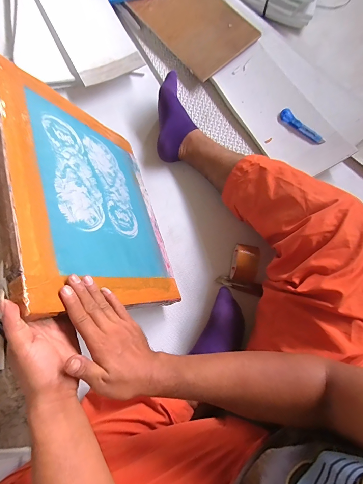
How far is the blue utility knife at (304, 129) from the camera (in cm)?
75.5
